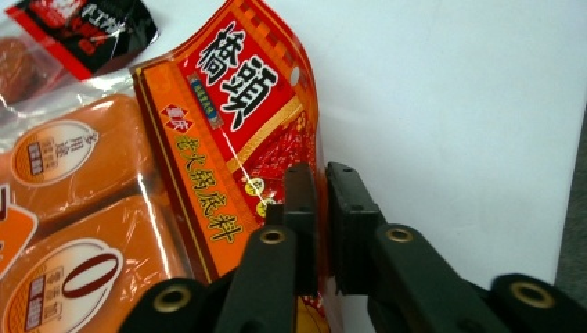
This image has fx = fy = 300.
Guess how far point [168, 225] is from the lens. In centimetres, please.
9.7
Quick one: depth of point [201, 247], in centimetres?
9.3
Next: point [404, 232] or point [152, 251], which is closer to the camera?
point [404, 232]
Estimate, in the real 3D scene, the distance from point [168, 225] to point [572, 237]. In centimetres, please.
14.1
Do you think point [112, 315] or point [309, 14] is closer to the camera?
point [112, 315]
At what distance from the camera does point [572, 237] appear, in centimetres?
10.7
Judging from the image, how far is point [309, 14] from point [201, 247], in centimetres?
17.1
